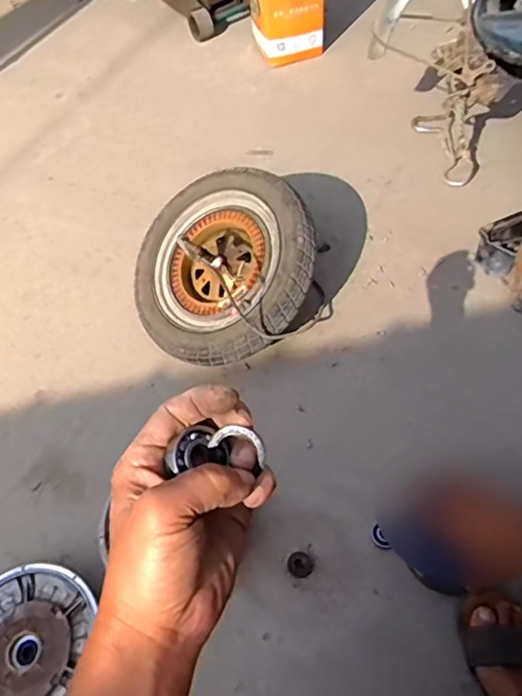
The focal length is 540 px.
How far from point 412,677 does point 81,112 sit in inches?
54.99

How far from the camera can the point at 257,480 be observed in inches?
12.27

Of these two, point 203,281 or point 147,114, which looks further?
point 147,114

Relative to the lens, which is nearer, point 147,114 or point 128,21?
point 147,114

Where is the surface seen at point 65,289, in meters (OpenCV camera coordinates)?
(-0.394, -0.119, 1.088)

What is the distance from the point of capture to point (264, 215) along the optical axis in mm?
909

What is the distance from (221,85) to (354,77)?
0.345m

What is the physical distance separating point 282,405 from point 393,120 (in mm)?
695

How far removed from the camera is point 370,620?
27.50 inches

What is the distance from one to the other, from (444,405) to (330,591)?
343 mm

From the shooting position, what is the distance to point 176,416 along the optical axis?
323 mm

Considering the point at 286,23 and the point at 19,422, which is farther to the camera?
the point at 286,23

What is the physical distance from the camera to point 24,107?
4.644 ft

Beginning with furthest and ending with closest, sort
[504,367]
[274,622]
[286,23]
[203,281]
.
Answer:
[286,23] → [203,281] → [504,367] → [274,622]

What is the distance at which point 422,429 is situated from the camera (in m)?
0.860

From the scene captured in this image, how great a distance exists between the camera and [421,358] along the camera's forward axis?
90.6cm

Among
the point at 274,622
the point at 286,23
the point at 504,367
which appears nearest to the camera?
the point at 274,622

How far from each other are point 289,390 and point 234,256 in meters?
0.254

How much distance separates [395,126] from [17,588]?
1.099m

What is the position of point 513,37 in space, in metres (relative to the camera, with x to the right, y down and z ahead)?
(0.368, -0.452, 0.786)

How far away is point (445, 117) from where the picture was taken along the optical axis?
109.0 centimetres

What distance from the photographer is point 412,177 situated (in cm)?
109.4

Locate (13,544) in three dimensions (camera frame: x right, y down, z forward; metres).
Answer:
(-0.364, 0.289, 0.796)
